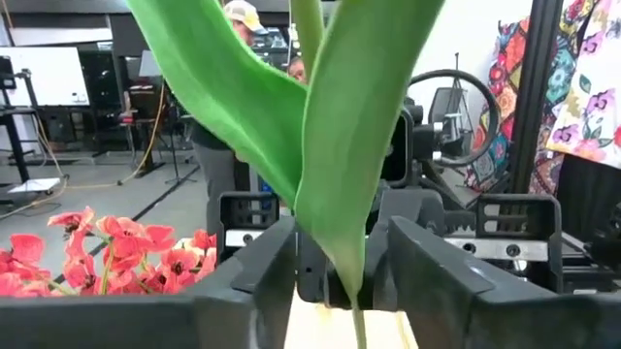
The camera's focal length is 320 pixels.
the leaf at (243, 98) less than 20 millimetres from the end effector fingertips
no
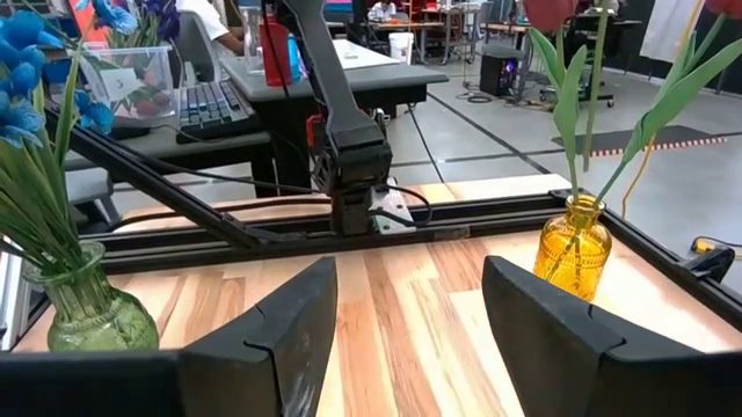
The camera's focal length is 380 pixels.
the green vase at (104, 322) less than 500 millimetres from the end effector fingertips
yes
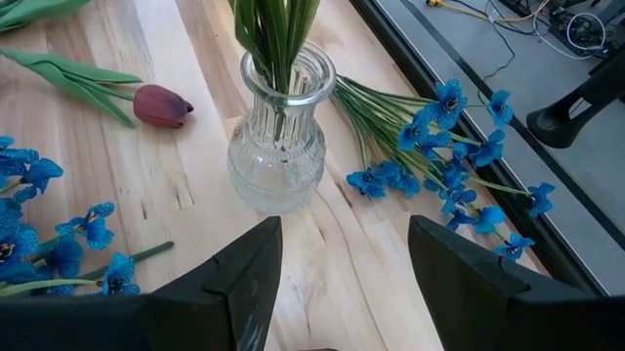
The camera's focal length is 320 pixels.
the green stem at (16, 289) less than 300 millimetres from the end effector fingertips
yes
